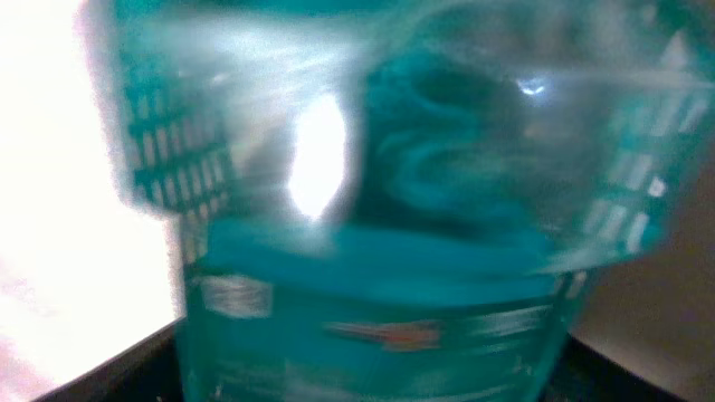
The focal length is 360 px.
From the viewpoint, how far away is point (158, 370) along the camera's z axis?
2.81 inches

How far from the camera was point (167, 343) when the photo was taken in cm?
7.5

